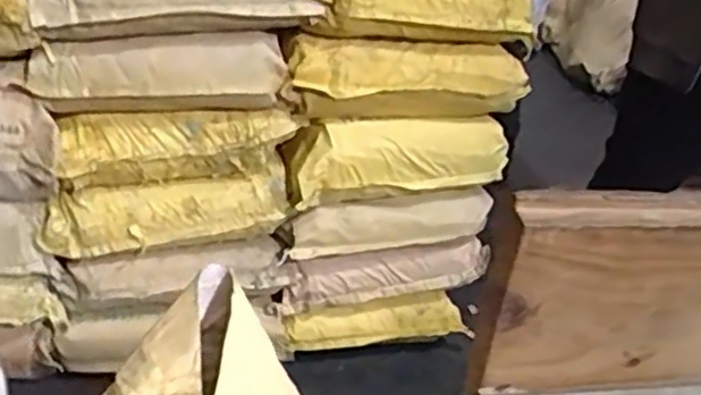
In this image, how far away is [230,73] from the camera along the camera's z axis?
47.84 inches

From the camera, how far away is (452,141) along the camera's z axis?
1.361 metres

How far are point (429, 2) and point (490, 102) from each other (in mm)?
219

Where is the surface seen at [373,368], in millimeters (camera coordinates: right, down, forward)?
(45, 329, 1438)

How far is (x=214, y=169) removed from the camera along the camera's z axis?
1.272 meters

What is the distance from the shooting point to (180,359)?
44.5 centimetres

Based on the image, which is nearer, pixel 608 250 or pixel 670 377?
pixel 608 250

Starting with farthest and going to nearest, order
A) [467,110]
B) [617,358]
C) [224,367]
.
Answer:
[467,110] → [224,367] → [617,358]

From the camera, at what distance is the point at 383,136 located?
1309 millimetres

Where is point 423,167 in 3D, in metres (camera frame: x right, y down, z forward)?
(0.134, -0.055, 1.360)

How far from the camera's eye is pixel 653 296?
340 millimetres

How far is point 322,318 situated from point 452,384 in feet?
0.917

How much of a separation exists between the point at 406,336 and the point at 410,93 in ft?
1.652

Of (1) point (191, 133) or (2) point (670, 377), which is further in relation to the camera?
(1) point (191, 133)

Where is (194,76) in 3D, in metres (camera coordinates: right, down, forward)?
(-0.251, -0.194, 1.198)

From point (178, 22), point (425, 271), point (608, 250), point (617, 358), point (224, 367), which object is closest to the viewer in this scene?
point (608, 250)

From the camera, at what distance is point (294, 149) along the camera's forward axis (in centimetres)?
132.0

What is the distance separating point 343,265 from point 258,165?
0.826 ft

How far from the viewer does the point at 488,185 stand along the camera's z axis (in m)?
1.501

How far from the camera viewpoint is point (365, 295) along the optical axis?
4.723ft

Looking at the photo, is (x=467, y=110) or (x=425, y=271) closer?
(x=467, y=110)

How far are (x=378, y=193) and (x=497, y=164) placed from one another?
0.252 meters

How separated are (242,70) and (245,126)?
93 mm
